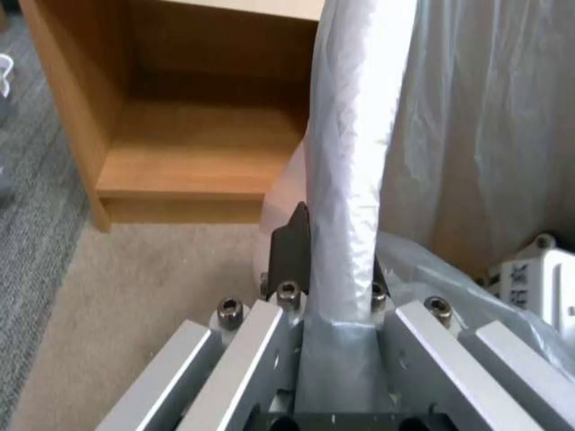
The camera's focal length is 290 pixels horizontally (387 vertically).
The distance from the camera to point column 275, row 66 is 0.674 meters.
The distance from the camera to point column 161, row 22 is 0.599 meters.
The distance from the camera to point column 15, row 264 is 0.427 meters.
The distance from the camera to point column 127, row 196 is 0.448 meters.
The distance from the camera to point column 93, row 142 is 0.426 meters.
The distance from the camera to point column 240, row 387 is 0.070 meters.
